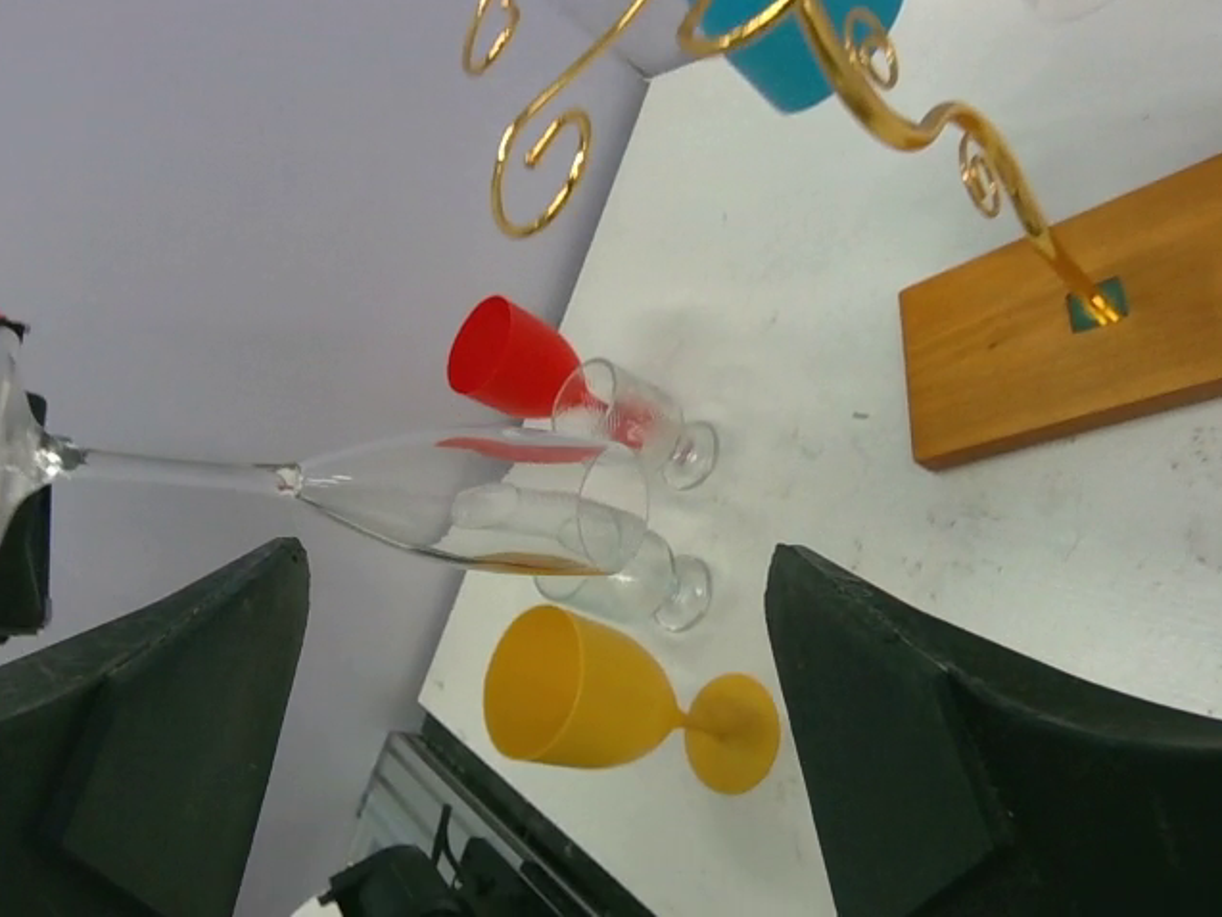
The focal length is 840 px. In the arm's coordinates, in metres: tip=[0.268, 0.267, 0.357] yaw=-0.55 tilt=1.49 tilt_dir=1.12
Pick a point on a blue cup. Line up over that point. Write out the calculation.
Blue cup: at (781, 71)
Spot straight below the gripper: (1198, 796)
Error right in the picture ≈ -0.004 m
Error up in the picture ≈ 0.306 m
Picture right, in the arm's axes = (cos(yaw), sin(yaw)) = (cos(-0.55), sin(-0.55)) = (0.853, -0.523)
Picture up, in the arm's axes = (-sin(yaw), cos(yaw)) = (0.523, 0.853)
Move = error right × picture right + error up × picture up = -0.004 × (0.853, -0.523) + 0.306 × (0.523, 0.853) = (0.157, 0.263) m
Goal = tip + move = (0.268, 0.267) + (0.157, 0.263) = (0.425, 0.530) m
Length of the move = √(0.157² + 0.263²) = 0.306 m
Lined up to begin with (within 0.02 m)? 0.306 ≥ 0.02, so no
